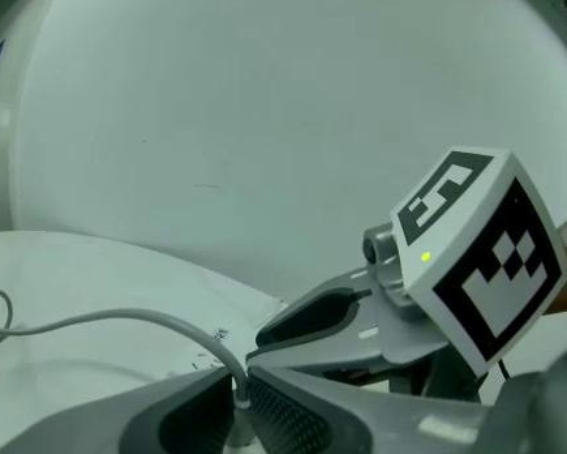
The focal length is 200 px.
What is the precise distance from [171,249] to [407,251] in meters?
0.446

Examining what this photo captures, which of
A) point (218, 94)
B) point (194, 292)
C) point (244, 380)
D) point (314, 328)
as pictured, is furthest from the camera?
point (218, 94)

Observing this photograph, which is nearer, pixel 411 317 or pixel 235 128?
pixel 411 317

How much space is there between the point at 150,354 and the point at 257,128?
405 millimetres

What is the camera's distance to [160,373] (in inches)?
4.75

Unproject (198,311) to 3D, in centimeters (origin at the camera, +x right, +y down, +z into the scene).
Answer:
(-11.3, 11.3, 23.4)

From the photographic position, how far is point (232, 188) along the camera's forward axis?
39.2cm

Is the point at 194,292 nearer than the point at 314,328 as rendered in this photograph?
No

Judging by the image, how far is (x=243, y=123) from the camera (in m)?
0.375

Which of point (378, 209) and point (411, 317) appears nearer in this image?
point (411, 317)

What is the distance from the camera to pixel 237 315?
9.93 inches

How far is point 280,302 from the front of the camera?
320 millimetres

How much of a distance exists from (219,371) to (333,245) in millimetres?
366

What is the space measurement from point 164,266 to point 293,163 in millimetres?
322

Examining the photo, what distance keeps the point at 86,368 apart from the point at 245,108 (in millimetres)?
465

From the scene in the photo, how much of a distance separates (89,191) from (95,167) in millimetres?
67

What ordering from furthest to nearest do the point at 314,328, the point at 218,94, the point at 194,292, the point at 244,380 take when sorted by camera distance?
the point at 218,94 > the point at 194,292 > the point at 314,328 > the point at 244,380

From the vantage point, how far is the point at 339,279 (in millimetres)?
171

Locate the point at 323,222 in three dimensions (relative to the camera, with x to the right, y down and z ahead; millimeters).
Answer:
(81, -10, 408)

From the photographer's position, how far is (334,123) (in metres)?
0.382

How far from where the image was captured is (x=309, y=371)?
97mm

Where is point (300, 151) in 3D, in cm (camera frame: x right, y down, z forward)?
(3.5, -14.4, 38.8)

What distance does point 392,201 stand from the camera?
40.7 cm
